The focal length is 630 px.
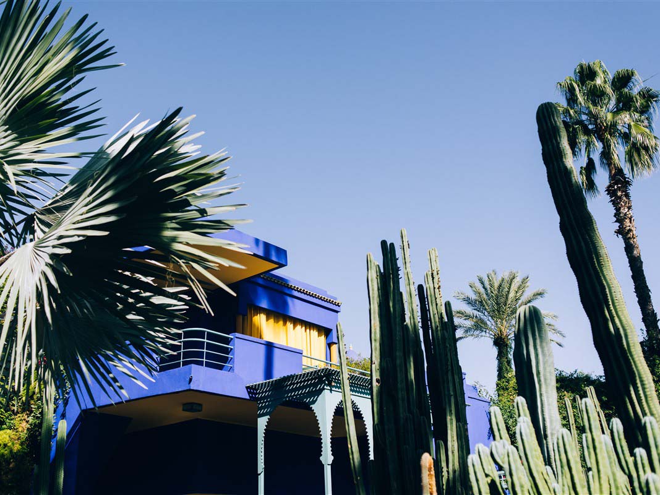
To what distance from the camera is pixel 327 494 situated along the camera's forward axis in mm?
11204

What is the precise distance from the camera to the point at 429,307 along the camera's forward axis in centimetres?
630

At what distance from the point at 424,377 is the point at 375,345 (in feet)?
1.99

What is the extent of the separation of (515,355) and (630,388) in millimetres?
895

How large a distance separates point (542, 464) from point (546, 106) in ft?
11.9

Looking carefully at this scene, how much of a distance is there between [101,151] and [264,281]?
853 centimetres

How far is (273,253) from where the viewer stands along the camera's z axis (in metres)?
14.3

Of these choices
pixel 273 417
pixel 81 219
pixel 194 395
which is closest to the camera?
pixel 81 219

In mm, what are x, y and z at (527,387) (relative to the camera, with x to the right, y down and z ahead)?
(1600, 1137, 5100)

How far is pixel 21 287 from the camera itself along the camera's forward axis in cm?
575

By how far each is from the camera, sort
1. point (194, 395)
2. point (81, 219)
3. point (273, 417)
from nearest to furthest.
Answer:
1. point (81, 219)
2. point (194, 395)
3. point (273, 417)

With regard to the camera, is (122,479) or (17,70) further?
(122,479)

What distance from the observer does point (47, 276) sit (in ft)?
19.5

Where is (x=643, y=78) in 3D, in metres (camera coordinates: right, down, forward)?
(9.93, -5.36, 19.97)

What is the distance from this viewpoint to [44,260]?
5.95 meters

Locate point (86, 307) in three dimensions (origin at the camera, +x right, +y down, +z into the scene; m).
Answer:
(-2.60, 0.64, 6.64)

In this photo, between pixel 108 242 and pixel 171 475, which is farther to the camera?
pixel 171 475

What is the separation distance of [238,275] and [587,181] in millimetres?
12322

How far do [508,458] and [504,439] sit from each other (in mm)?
207

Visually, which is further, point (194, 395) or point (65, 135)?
point (194, 395)

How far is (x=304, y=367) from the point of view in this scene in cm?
1566

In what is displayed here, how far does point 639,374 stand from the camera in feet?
16.2

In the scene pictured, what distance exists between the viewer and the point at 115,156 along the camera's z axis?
6.33 meters
